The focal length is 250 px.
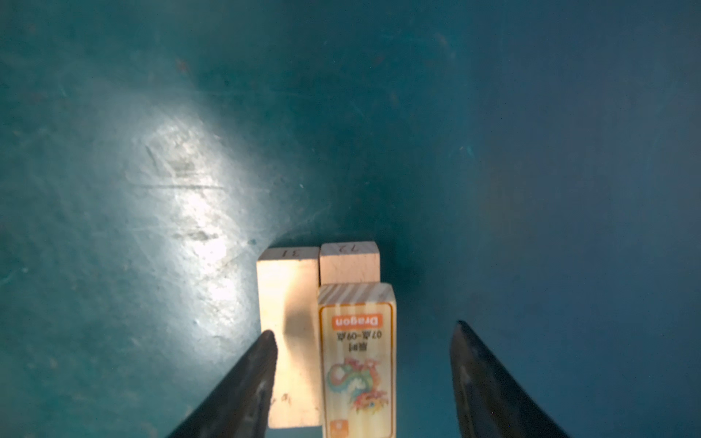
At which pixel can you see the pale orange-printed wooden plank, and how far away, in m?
[356, 364], 0.093 m

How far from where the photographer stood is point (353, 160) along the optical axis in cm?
10.8

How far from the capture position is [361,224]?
0.113 metres

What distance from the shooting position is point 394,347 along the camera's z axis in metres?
0.093

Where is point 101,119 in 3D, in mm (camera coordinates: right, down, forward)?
(-105, -31, 102)

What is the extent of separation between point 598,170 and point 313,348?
150mm

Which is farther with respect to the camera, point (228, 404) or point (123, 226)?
point (123, 226)

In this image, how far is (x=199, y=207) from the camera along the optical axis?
0.109m

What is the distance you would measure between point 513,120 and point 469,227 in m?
0.048

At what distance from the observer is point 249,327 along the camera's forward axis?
0.389 feet

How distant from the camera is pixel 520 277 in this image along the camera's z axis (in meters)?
0.120

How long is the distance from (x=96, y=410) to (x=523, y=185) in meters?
0.230

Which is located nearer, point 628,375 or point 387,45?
point 387,45

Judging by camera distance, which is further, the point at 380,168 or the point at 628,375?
the point at 628,375

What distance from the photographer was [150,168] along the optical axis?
106mm

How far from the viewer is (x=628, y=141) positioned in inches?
4.42

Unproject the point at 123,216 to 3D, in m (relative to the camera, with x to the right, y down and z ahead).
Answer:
(-0.101, 0.007, 0.108)

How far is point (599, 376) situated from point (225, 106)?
22.5 centimetres
